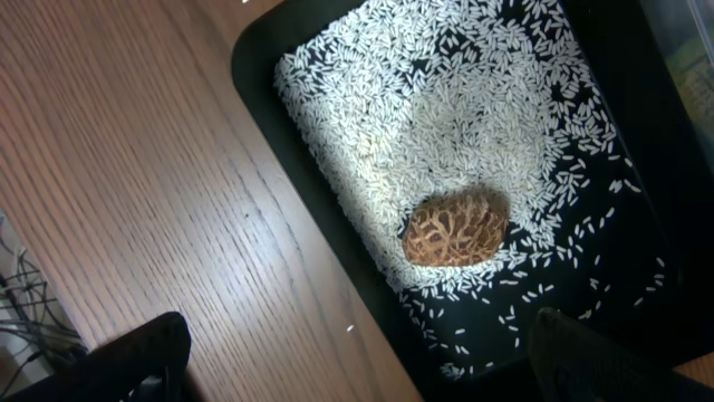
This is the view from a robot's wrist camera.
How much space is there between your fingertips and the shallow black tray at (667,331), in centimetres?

23.6

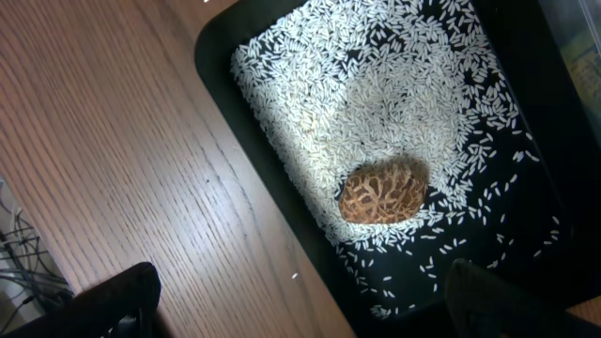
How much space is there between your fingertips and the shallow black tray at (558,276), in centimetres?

23.5

